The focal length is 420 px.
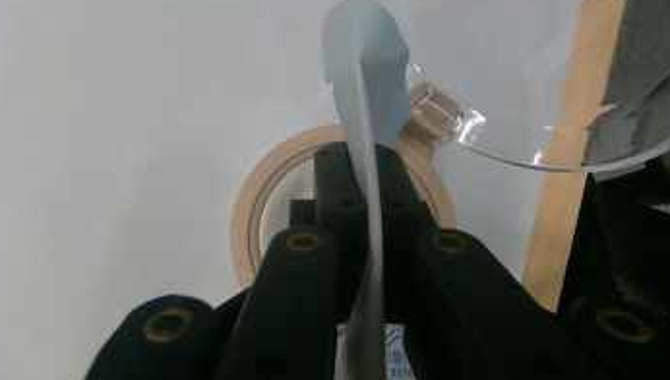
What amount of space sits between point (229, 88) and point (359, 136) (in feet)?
0.525

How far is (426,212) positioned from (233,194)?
164mm

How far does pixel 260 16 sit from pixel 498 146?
17.1cm

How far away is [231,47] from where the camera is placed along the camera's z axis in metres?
0.240

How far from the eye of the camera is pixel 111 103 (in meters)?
0.233

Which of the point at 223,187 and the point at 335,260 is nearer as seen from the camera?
the point at 335,260

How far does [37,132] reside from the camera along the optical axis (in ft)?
0.753

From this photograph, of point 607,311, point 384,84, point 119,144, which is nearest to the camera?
point 607,311

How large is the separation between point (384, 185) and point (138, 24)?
8.20 inches

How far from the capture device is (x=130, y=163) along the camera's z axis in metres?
0.233

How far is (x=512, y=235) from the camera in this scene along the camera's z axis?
24.8 centimetres

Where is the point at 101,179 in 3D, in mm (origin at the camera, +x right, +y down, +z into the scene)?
(-131, -6, 232)

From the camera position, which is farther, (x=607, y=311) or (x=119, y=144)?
(x=119, y=144)

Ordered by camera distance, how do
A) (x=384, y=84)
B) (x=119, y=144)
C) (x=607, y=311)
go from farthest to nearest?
(x=119, y=144) → (x=384, y=84) → (x=607, y=311)

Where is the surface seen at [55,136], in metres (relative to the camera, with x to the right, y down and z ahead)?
(-0.157, -0.030, 0.230)

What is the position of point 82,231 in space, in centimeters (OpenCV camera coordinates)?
(-14.1, 2.3, 23.0)

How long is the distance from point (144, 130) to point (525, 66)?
22.7 cm

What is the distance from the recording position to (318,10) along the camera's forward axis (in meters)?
0.245

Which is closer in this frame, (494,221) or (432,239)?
(432,239)

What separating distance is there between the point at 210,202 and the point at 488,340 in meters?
0.202

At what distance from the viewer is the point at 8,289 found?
22.5cm

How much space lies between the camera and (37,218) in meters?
0.228

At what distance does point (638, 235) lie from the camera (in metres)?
0.406
